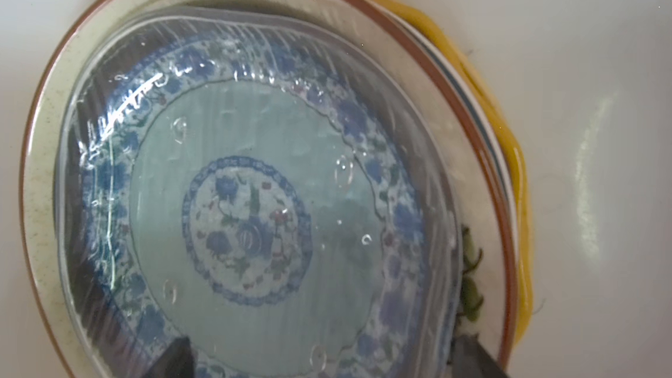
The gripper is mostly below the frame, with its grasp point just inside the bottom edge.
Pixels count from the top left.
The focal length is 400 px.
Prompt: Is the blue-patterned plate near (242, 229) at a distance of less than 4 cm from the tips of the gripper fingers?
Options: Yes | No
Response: No

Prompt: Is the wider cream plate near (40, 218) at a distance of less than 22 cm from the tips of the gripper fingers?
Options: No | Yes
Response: Yes

